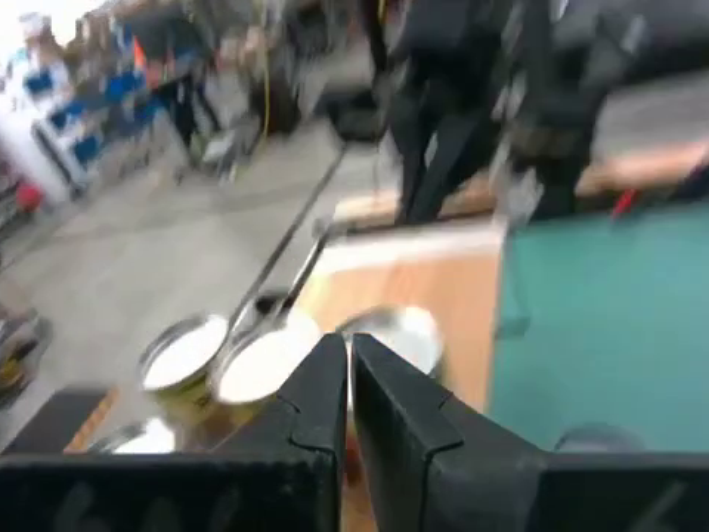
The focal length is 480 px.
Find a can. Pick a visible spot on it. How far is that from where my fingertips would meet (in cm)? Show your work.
Where the fingertips would meet: pixel (348, 354), depth ≈ 11.0 cm
Can: pixel (268, 352), depth ≈ 28.0 cm
Forward = object depth - fingertip depth = 28.0 - 11.0 = 17.0 cm
Right of the fingertips ≈ -3.1 cm
Down from the fingertips ≈ 2.9 cm
Distance = sqrt(forward^2 + right^2 + down^2) = sqrt(17.0^2 + (-3.1)^2 + 2.9^2) = 17.5 cm
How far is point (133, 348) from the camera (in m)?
2.530
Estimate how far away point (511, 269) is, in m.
0.626
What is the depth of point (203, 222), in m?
3.641
